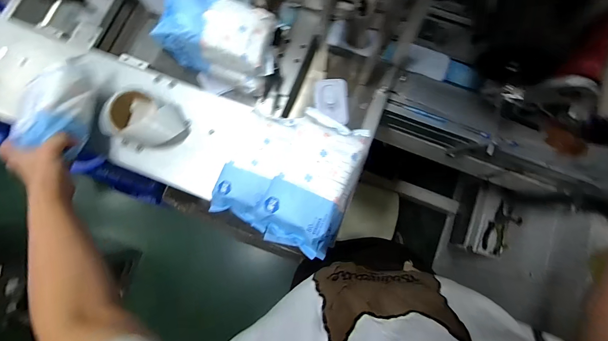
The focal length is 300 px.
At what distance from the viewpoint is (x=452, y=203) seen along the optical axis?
48.24 inches

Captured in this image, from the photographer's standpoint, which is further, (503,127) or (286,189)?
(503,127)

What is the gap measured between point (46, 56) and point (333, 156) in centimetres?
65.0

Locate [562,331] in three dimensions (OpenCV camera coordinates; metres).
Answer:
(0.557, 0.347, 0.642)

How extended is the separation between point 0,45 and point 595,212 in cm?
125.8

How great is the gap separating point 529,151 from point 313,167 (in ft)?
1.518

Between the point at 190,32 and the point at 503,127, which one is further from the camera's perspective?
the point at 503,127

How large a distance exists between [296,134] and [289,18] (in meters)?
0.278

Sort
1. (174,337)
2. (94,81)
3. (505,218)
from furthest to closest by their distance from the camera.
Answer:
(174,337) > (505,218) > (94,81)

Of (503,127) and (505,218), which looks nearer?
(503,127)

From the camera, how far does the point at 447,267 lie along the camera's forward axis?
118.5cm

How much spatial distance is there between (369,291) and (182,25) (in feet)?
1.473

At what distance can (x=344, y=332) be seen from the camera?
0.893 ft

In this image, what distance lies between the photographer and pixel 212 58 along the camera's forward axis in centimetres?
48.4

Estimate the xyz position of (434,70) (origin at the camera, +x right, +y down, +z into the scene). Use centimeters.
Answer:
(26.8, -20.7, 60.7)

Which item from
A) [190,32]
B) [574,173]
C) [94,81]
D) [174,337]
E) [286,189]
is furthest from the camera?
[174,337]

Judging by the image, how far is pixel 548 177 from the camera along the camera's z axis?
0.617 metres

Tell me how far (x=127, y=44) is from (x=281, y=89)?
37.0 cm

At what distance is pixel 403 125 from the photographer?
0.628m

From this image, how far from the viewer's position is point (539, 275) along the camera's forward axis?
2.305 feet

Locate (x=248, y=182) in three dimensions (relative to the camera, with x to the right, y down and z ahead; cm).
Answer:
(-8.4, 1.9, 45.5)

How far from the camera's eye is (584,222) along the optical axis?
627mm

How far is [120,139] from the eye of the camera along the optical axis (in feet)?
1.709
